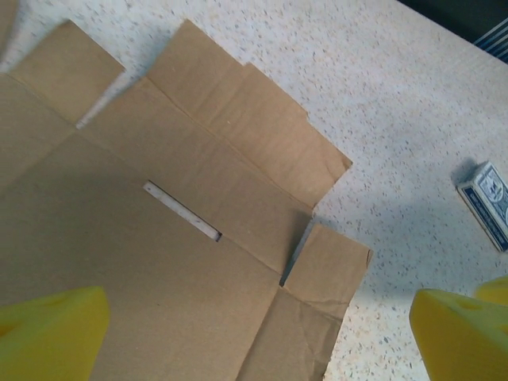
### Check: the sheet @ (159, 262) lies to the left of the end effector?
yes

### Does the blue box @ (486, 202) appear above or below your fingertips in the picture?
The blue box @ (486, 202) appears above the fingertips in the picture.

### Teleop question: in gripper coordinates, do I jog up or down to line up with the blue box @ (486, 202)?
Move the gripper down.

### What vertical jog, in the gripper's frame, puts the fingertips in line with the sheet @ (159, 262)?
Move 4.7cm down.

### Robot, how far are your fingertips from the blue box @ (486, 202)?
Looks like 35.1cm.

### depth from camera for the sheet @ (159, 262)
18.1cm or so.

